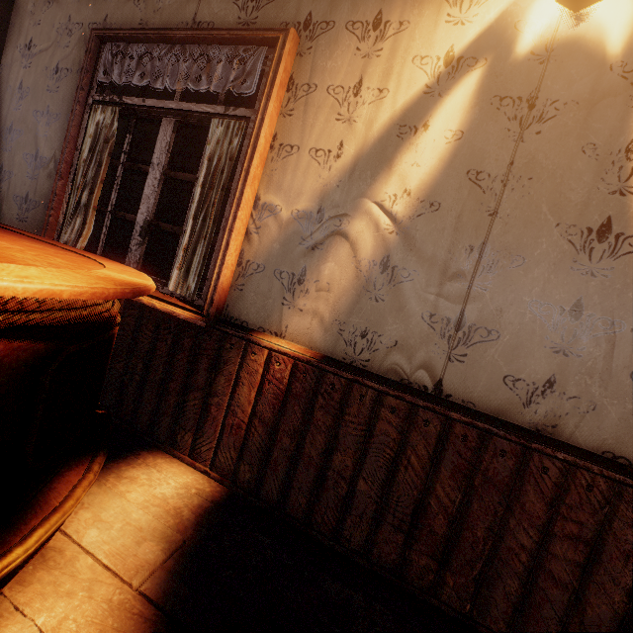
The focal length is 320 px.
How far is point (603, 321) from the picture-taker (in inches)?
49.4

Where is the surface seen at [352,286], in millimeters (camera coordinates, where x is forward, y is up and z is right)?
(1590, 152, 181)

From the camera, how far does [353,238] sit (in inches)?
62.9

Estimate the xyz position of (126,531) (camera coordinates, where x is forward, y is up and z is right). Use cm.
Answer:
(130, -88, -78)

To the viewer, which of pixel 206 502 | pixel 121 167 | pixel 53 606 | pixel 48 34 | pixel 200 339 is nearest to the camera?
pixel 53 606

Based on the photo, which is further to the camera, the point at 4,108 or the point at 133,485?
the point at 4,108

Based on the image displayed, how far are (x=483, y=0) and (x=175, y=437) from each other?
107 inches

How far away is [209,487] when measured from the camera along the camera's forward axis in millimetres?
1700

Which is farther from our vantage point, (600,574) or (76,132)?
(76,132)

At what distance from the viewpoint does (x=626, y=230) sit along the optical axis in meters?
1.24

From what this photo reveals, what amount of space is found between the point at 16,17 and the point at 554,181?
4110 mm

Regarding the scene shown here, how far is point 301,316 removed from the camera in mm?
1674

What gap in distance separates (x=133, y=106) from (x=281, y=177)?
1.24m

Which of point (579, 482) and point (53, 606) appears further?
point (579, 482)

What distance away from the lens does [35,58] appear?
248 cm

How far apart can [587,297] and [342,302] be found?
3.33 ft

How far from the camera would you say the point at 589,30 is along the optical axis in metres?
1.31

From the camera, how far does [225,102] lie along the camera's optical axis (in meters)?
1.93

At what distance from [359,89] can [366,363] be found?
1392mm

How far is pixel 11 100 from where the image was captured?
256 centimetres

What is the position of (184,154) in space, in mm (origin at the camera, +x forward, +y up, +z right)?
(3914, 2000, -1633)

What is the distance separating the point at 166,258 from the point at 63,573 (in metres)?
3.44

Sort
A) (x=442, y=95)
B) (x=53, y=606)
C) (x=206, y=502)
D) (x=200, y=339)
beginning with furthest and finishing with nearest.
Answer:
1. (x=200, y=339)
2. (x=206, y=502)
3. (x=442, y=95)
4. (x=53, y=606)
